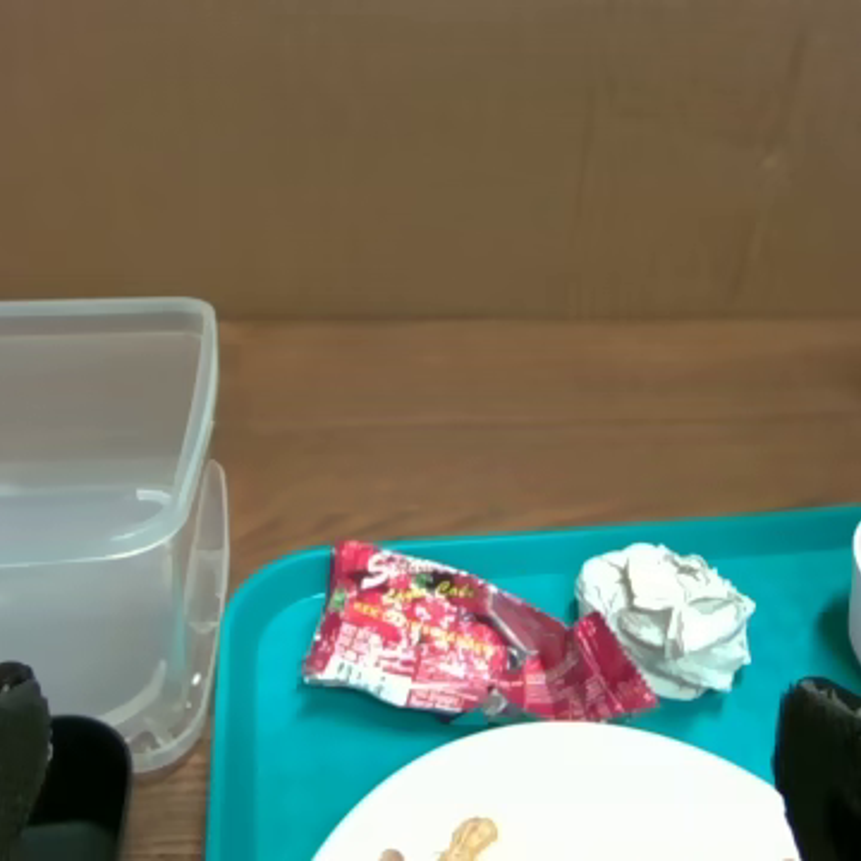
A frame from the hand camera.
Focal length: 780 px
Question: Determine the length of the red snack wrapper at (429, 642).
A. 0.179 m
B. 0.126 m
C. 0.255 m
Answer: B.

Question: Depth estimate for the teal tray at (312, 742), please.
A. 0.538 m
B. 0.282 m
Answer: B.

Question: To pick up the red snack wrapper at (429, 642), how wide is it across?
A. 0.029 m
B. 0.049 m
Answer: B.

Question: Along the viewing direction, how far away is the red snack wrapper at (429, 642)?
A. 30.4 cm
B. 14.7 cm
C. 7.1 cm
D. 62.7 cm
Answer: A.

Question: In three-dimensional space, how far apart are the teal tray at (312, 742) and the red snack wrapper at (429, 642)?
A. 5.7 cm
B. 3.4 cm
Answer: A.

